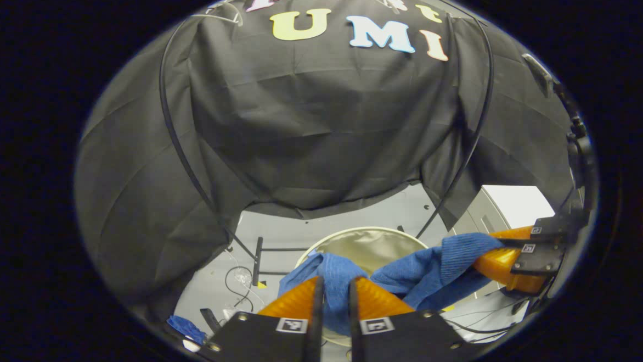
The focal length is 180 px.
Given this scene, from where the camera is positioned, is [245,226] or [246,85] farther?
[245,226]

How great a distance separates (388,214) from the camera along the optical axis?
1182 millimetres

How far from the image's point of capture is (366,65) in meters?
0.621

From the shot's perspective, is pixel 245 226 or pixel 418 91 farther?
pixel 245 226

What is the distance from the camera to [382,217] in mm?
1168

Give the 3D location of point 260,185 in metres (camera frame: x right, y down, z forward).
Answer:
(-0.403, 0.030, 1.106)

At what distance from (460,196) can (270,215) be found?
1.431 meters

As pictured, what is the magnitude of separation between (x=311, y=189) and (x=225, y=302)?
3.556ft

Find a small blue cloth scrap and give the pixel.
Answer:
(186,327)

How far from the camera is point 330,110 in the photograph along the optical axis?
2.580 ft

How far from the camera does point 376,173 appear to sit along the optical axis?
112.0cm

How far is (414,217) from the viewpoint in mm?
1124

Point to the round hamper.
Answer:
(371, 241)

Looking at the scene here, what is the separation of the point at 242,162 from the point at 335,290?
3.294 ft

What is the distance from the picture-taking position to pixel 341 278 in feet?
0.420

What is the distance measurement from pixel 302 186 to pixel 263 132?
480 millimetres

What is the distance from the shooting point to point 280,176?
1.066m

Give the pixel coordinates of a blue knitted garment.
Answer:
(418, 271)

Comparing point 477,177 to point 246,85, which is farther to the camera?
point 477,177

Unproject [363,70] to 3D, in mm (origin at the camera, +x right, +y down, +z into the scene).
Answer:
(183, -582, 639)
